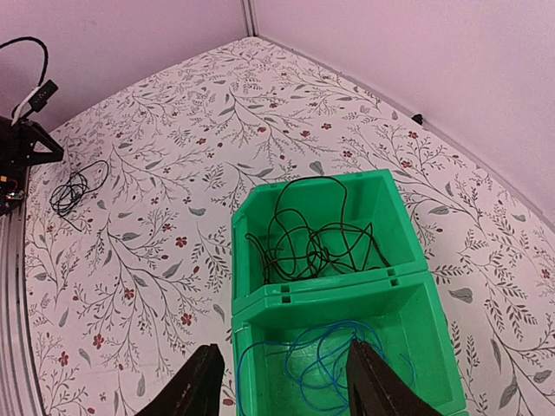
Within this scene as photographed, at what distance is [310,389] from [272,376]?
3.8 cm

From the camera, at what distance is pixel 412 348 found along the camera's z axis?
244 mm

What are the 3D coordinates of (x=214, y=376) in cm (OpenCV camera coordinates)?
(-2.3, 6.0, 9.1)

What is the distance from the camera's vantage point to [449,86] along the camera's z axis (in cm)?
40.4

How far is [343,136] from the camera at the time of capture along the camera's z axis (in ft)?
1.490

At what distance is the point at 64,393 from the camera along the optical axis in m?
0.241

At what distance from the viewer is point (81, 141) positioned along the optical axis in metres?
0.553

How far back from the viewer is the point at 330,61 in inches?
24.77

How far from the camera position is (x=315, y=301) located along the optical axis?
22.1cm

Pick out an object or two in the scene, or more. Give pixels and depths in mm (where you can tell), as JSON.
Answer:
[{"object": "black cable", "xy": [316, 247]}, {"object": "green bin", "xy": [329, 290], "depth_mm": 225}, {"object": "blue cable", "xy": [318, 360]}]

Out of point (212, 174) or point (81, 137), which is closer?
point (212, 174)

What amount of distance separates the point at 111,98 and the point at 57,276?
51.2 centimetres

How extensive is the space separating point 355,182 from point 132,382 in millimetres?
324

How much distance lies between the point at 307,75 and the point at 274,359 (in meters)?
0.542

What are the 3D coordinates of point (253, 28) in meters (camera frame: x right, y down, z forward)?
(-0.079, -0.562, 0.818)

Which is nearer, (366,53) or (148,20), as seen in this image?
(366,53)

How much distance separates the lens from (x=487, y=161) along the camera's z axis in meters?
0.408

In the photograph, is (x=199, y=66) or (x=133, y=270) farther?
(x=199, y=66)
